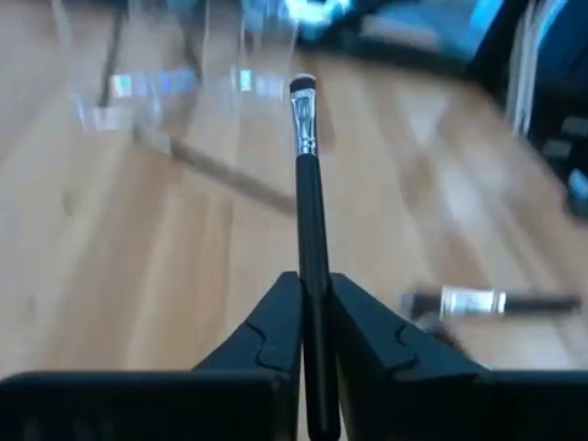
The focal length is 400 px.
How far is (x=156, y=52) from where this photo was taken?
41.2 centimetres

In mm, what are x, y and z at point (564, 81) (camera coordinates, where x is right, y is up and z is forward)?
(388, 200, 582)

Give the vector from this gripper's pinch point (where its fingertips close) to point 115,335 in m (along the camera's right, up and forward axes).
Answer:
(-0.094, -0.036, 0.081)

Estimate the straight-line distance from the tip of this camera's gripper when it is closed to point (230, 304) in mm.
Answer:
119

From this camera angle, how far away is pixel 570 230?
1.148ft

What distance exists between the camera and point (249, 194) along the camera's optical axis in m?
0.287

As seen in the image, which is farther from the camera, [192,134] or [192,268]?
[192,134]

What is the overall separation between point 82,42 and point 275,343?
43.7cm

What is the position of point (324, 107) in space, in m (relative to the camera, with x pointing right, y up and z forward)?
(0.030, 0.116, 0.410)

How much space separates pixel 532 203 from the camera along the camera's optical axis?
1.204 feet

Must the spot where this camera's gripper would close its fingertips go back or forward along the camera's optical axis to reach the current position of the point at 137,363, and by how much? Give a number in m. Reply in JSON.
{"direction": "forward", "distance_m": 0.074}

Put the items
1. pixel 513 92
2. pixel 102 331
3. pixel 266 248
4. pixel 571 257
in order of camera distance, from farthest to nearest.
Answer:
pixel 513 92 > pixel 571 257 > pixel 266 248 > pixel 102 331

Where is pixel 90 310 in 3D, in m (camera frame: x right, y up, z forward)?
(-0.104, -0.046, 0.196)

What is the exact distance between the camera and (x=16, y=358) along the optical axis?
0.564 feet

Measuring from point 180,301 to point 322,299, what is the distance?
138mm

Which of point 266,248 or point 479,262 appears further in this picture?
point 479,262

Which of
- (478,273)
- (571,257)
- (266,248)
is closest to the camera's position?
(266,248)

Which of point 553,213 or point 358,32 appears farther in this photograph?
point 358,32

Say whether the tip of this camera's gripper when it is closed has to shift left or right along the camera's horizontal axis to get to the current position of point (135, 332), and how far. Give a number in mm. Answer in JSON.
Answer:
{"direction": "left", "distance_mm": 85}

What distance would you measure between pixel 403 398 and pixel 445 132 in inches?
16.52

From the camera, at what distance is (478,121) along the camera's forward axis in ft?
1.549

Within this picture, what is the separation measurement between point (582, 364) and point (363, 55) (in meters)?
0.418

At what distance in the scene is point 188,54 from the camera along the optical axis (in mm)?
425

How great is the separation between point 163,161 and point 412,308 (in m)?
0.200

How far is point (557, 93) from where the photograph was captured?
0.564 metres

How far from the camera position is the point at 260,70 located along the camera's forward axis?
438 mm

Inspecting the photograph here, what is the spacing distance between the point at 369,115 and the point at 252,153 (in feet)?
0.517
